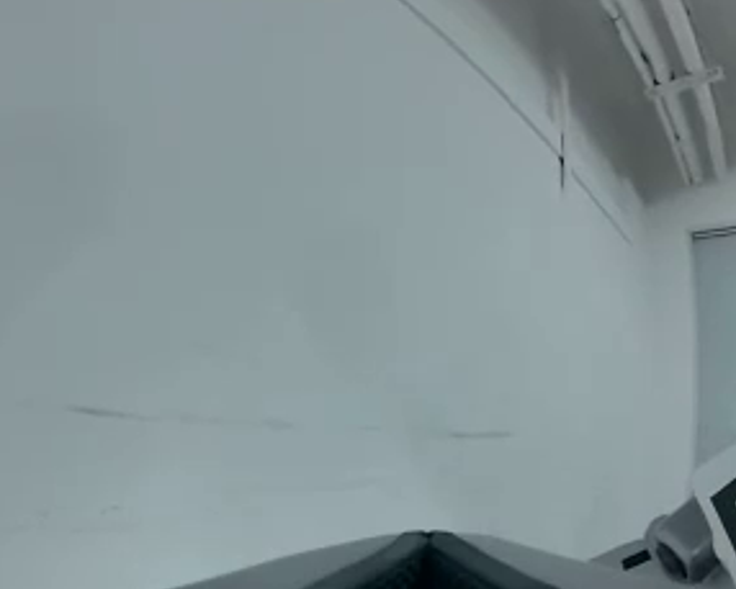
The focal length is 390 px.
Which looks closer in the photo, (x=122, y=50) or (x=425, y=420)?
(x=122, y=50)

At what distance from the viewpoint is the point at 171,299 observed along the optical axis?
20.28 inches

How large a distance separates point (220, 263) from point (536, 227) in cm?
102.6

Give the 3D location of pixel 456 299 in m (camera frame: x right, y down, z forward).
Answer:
(0.211, 0.010, 0.912)

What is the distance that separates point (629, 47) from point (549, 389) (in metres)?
1.484

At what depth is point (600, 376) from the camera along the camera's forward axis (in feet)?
4.909

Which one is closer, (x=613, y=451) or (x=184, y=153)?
(x=184, y=153)

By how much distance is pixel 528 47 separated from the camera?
57.10 inches

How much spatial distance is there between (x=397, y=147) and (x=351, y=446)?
0.629m

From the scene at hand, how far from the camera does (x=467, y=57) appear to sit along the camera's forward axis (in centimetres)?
109.3

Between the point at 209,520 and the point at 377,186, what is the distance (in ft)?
2.176

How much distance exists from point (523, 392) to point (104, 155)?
110.6cm

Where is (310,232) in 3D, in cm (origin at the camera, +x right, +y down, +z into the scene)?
(-9.9, -10.6, 67.4)

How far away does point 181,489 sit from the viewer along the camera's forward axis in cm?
47.8

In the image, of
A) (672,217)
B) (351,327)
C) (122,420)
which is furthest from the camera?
(672,217)

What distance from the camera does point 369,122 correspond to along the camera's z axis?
0.796 metres

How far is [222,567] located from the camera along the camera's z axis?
48.5 centimetres

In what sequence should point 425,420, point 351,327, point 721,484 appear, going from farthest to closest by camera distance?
1. point 425,420
2. point 351,327
3. point 721,484

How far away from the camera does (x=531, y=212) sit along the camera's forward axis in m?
1.211

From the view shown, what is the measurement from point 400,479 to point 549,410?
689mm

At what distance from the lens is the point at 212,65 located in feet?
1.916

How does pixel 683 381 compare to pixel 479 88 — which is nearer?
pixel 479 88

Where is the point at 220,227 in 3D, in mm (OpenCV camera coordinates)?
(-219, -101, 573)
